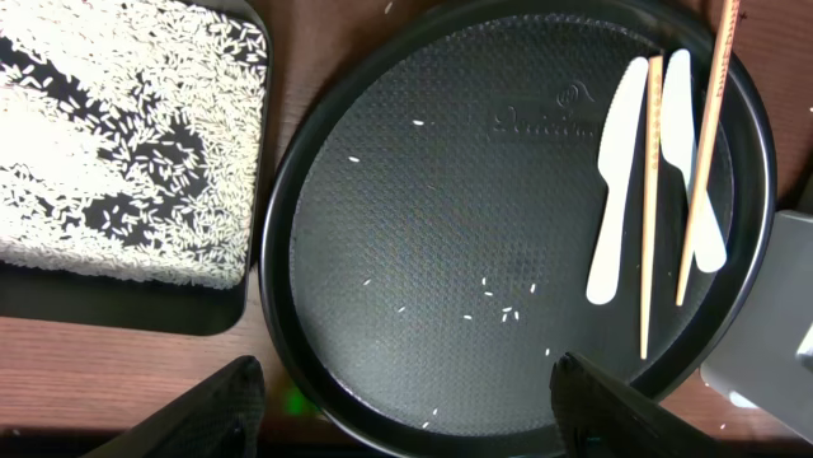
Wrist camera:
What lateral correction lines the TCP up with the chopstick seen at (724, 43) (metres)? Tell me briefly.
Approximately 0.185 m to the right.

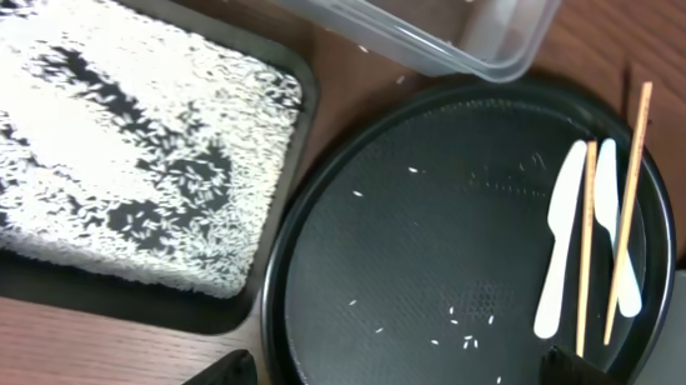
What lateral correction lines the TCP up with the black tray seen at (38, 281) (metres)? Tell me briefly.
Approximately 0.223 m to the left.

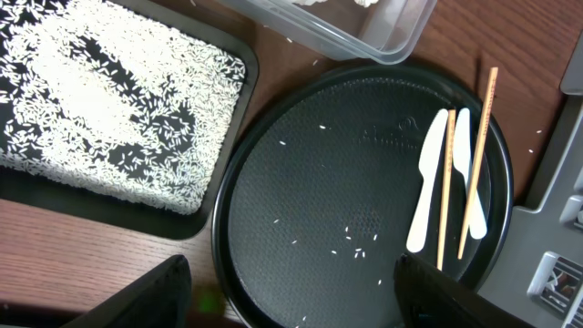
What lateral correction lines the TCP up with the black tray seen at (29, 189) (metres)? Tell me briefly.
Approximately 0.230 m to the left.

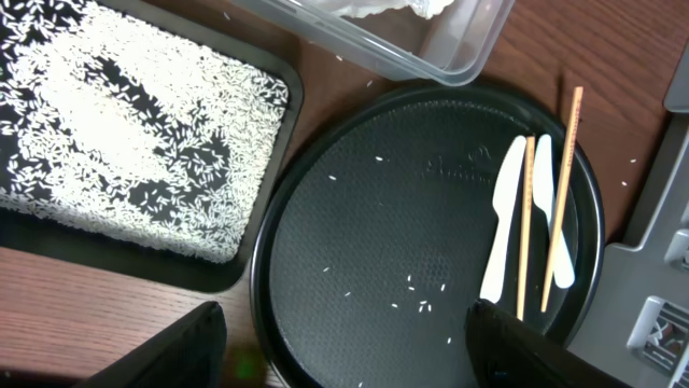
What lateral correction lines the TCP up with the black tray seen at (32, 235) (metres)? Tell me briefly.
Approximately 0.233 m to the left.

